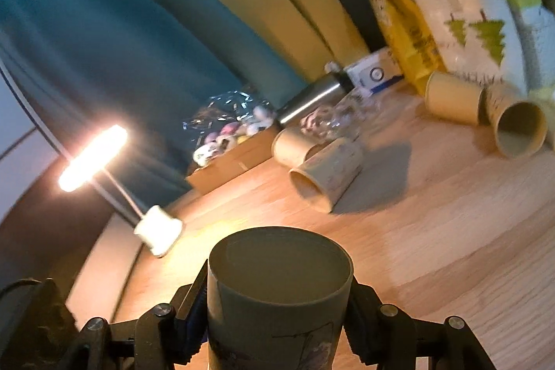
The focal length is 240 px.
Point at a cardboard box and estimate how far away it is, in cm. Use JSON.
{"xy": [242, 158], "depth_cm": 53.0}
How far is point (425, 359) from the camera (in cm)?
12.8
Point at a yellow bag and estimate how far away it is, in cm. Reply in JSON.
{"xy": [402, 24], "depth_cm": 27.1}
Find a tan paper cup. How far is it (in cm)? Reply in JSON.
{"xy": [327, 174], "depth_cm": 27.5}
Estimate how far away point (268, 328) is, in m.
0.06
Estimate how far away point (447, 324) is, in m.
0.06
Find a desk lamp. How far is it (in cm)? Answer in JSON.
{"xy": [157, 228], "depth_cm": 52.3}
